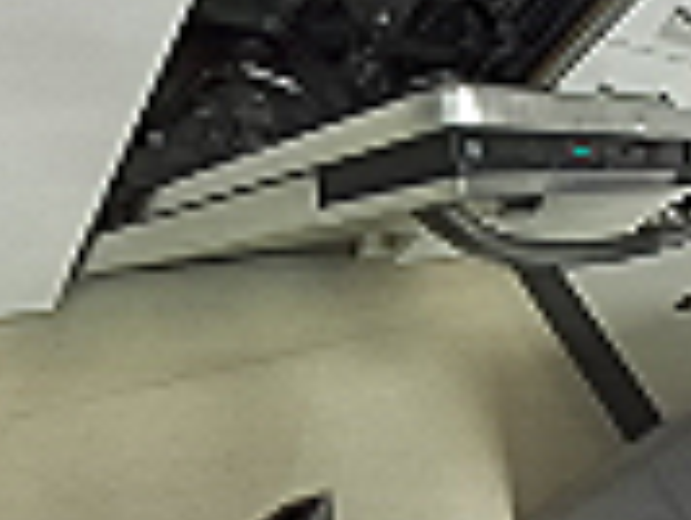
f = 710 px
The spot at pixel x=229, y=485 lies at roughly 106.3 cm from the camera.
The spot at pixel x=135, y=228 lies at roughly 90.7 cm from the camera.
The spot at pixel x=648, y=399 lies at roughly 149.1 cm from the camera.
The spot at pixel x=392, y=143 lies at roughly 50.7 cm from the camera.
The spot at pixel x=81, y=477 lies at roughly 98.3 cm from the camera.
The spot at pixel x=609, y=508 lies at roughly 110.1 cm from the camera.
